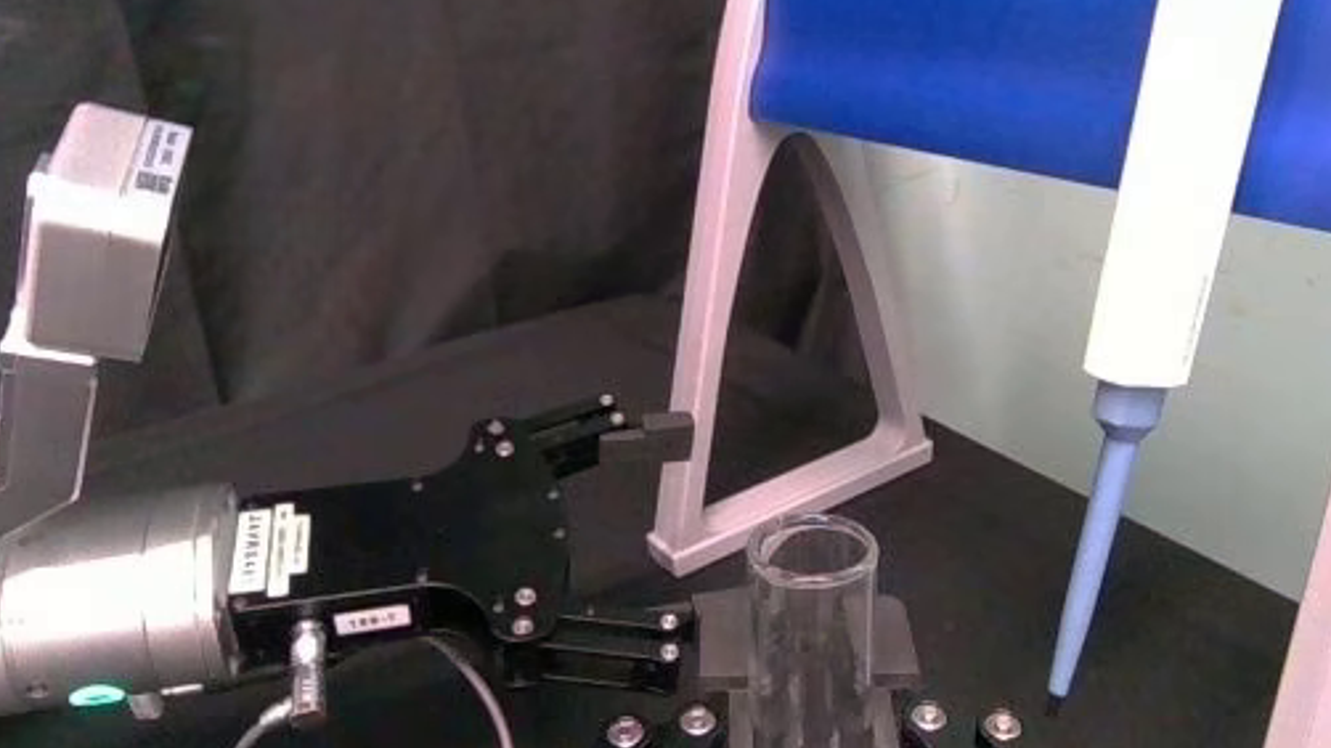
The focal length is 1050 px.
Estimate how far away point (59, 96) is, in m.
0.599
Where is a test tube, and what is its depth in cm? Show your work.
Position in the image: (812, 563)
Opposite edges: (751, 679), (870, 679)
Span in pixels = 870 - 751 = 119 px
True span ≈ 1.6 cm
Depth = focal length * true span / span in pixels = 1050 * 1.6 / 119 = 14.1 cm
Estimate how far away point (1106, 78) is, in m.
0.307
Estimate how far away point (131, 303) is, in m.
0.216
